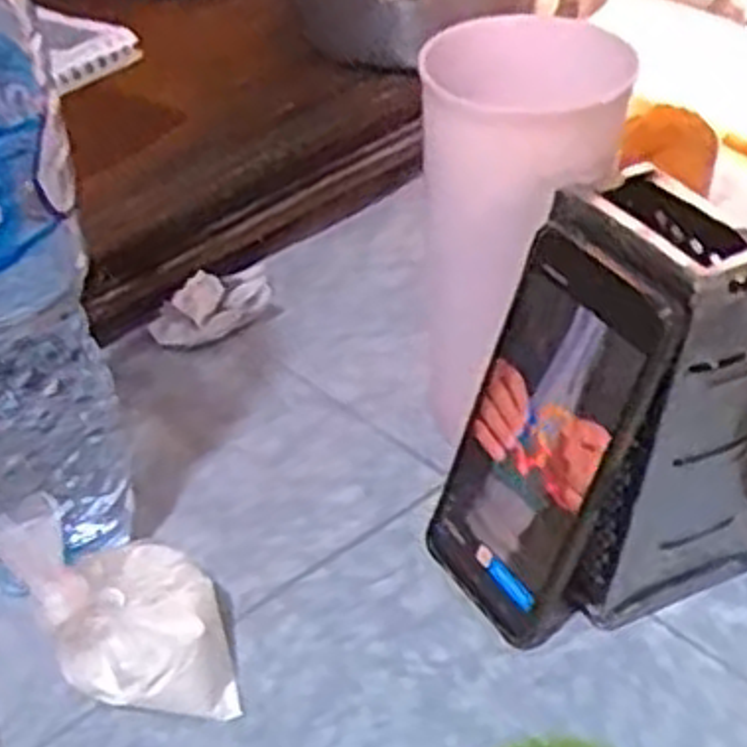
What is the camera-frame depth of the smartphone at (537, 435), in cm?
49.2
